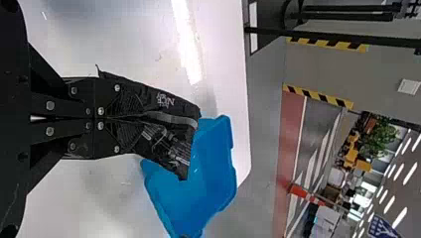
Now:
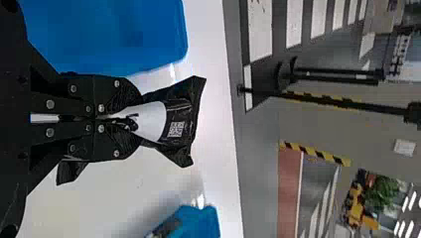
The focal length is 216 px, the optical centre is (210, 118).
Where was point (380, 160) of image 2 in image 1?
[383, 101]
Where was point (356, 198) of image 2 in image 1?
[353, 144]
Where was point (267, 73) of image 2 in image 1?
[274, 11]
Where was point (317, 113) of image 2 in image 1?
[324, 55]
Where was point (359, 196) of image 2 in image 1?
[356, 142]
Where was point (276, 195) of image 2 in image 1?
[278, 139]
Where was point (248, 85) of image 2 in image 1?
[254, 24]
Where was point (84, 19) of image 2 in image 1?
out of view
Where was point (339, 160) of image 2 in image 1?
[341, 102]
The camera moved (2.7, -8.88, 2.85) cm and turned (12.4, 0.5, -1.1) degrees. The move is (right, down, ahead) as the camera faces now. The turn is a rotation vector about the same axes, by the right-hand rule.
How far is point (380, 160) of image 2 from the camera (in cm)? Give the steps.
Same point in image 1: (383, 101)
Lens distortion: small
Without the rotation = (383, 101) rotated by (-12.4, -0.5, 1.1) degrees = (381, 151)
Disparity in y = 151 - 160 = -9 px, too small to triangulate
Estimated depth ≈ 201.2 cm
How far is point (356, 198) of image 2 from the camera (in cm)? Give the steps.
Same point in image 1: (353, 144)
Lens distortion: small
Without the rotation = (353, 144) rotated by (-12.4, -0.5, 1.1) degrees = (357, 196)
Disparity in y = 196 - 198 = -2 px, too small to triangulate
Estimated depth ≈ 810.4 cm
